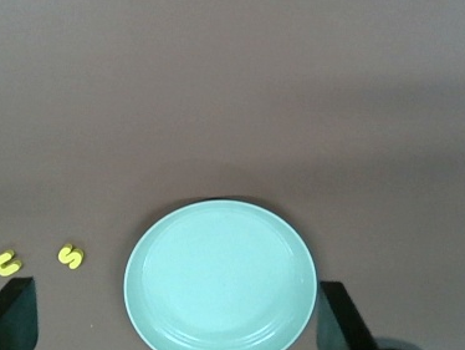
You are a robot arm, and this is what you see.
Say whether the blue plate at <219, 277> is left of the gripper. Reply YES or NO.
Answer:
NO.
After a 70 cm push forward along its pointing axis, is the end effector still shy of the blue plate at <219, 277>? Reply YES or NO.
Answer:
NO.
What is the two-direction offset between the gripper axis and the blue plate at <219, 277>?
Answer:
2.1 cm to the right, 15.0 cm down.
